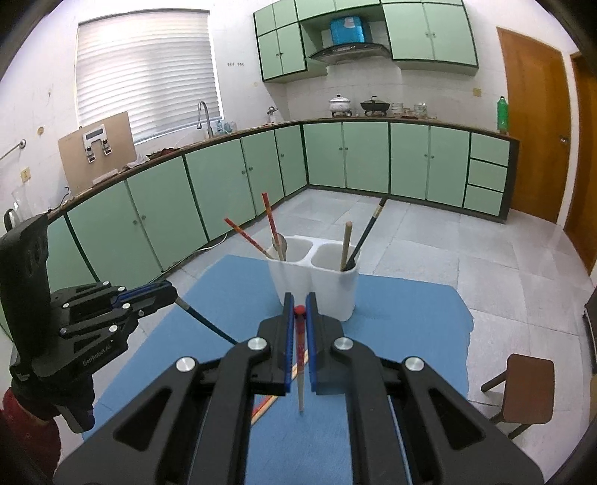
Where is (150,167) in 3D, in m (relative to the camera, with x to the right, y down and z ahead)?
(-0.910, -0.470, 1.133)

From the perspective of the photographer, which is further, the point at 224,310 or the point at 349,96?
the point at 349,96

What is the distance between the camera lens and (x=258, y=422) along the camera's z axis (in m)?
0.240

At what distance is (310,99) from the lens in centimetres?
246.7

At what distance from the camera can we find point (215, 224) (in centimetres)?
165.4

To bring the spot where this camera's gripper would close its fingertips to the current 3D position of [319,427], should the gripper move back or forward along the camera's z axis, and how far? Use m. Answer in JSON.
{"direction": "forward", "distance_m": 0.099}

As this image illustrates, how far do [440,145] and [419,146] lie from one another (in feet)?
0.630

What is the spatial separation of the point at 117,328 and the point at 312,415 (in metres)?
0.263

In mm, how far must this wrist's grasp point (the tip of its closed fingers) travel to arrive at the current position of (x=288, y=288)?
260

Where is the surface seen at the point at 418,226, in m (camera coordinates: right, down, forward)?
(0.914, -0.132, 1.581)

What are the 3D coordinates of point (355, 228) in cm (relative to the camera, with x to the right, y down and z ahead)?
(41.6, -11.5, 167.6)

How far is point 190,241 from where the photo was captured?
1510mm

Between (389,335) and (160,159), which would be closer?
(389,335)

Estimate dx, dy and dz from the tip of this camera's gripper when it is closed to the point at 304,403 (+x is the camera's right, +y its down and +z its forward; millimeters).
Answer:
(6, 186, 134)

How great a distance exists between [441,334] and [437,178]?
71.54 inches

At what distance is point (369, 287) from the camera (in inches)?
17.49

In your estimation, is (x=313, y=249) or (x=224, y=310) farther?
(x=224, y=310)

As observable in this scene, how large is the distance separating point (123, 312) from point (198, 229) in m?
1.543

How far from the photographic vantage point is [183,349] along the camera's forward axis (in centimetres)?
35.6

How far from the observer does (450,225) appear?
153.7 cm

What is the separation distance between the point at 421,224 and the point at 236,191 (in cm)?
147.0

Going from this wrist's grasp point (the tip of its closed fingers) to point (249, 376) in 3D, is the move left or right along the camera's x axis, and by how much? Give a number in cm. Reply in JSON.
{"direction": "left", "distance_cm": 1.8}

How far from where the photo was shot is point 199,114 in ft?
5.075

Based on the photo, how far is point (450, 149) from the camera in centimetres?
147.0

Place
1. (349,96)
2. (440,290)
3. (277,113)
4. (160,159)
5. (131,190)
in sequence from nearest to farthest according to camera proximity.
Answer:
(440,290)
(131,190)
(160,159)
(349,96)
(277,113)

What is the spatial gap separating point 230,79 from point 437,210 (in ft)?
8.026

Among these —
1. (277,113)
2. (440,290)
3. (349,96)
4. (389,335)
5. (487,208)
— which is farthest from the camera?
(277,113)
